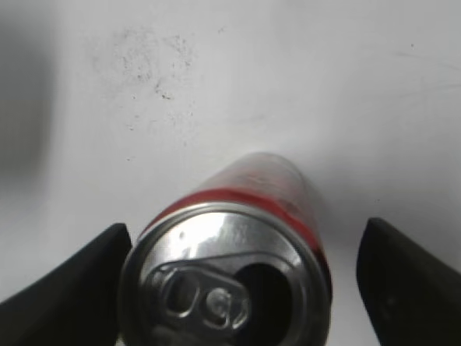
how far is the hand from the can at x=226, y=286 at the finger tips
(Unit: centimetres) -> Roughly 2.7 centimetres.
